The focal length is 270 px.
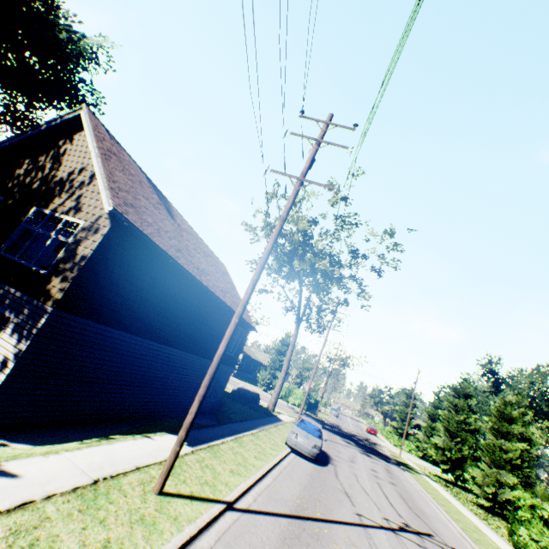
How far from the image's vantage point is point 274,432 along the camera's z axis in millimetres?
17188

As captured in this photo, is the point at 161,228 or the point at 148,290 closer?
the point at 148,290

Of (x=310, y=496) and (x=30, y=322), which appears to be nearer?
(x=30, y=322)

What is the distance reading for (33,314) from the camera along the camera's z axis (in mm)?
8172

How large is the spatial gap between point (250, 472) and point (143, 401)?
251 inches

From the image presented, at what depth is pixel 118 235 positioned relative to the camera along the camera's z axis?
9.37 meters

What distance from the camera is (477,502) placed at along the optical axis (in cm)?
2612

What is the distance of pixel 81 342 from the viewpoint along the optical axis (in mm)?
9203

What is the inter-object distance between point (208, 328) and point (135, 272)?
690 cm

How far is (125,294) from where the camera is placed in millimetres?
10289

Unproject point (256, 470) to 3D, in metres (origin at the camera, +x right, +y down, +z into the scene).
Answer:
(-0.65, 6.94, 9.72)

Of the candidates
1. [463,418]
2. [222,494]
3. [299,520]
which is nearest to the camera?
[222,494]

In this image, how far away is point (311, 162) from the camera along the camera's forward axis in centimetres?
895

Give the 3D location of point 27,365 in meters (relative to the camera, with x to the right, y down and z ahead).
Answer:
(-7.09, 2.62, 7.86)

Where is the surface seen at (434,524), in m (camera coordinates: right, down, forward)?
(7.63, 11.92, 13.09)

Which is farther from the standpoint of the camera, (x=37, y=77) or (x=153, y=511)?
(x=37, y=77)

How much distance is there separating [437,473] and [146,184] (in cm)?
4748

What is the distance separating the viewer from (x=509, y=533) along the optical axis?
15.4 metres

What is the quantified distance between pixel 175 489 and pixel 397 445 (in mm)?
60497

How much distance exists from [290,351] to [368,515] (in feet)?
62.1

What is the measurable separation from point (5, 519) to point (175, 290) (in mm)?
9320

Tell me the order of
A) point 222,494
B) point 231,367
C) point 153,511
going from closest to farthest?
point 153,511 → point 222,494 → point 231,367

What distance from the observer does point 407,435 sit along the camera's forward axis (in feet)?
185
